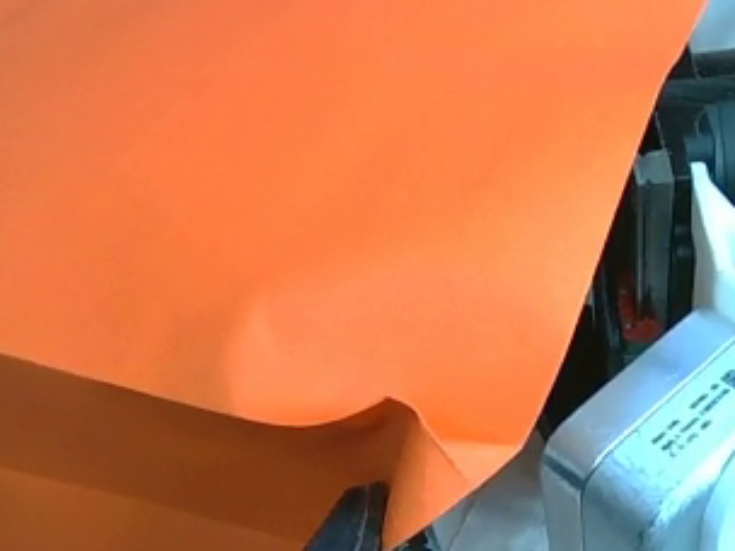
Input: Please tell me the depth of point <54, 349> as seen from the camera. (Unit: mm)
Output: It's about 140 millimetres away.
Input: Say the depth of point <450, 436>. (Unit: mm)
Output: Point <450, 436> sits about 115 millimetres away.
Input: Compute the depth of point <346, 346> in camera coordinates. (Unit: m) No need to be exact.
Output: The camera is 0.13 metres from point <346, 346>.
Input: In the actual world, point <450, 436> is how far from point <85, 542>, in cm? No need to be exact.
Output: Approximately 9 centimetres.
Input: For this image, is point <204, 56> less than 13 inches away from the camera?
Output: yes
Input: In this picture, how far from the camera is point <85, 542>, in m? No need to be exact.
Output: About 0.17 metres.
